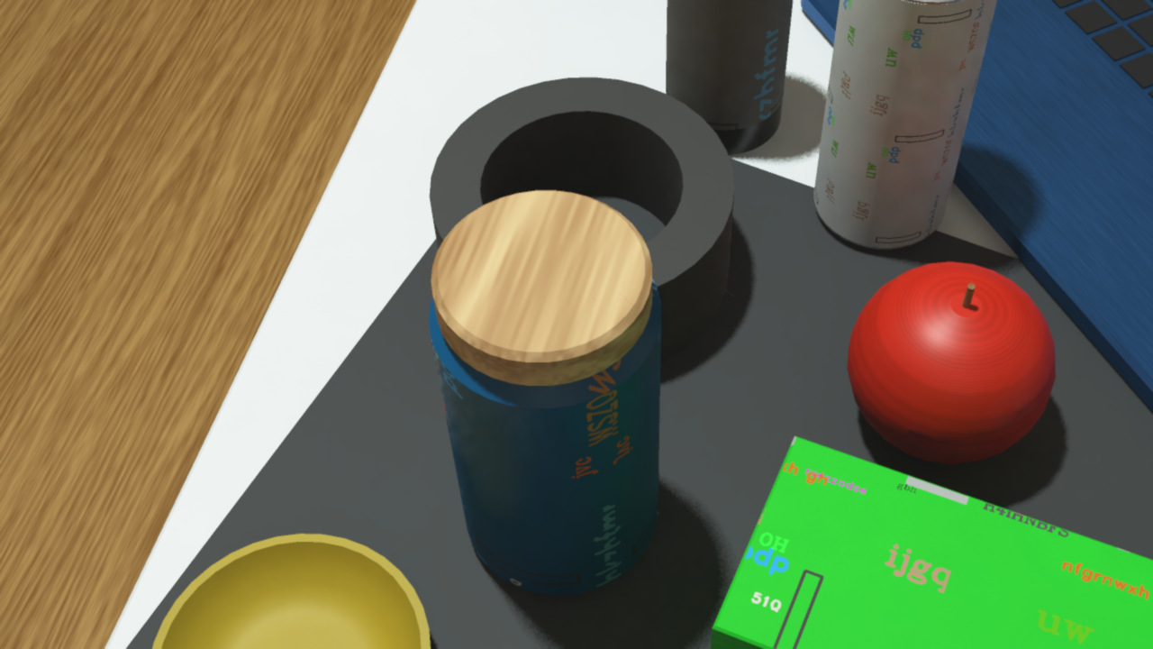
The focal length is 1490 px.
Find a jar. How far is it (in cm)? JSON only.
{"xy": [550, 387], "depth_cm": 41.1}
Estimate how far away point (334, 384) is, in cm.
56.5
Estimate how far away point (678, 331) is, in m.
0.56
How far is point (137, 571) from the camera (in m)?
1.34
